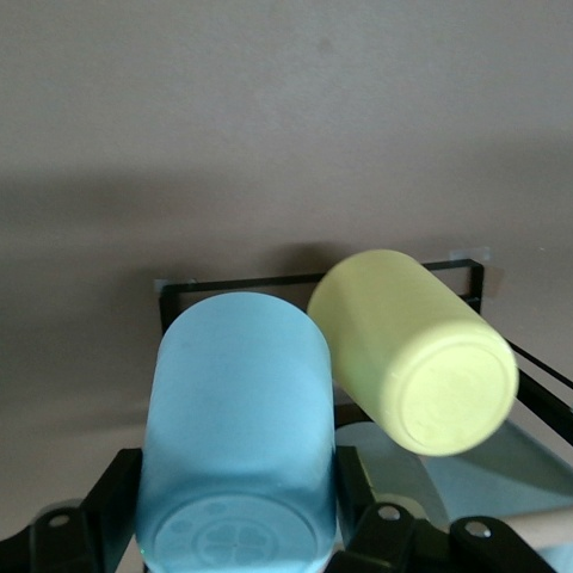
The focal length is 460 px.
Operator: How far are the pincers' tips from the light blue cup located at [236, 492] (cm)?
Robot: 4.6 cm
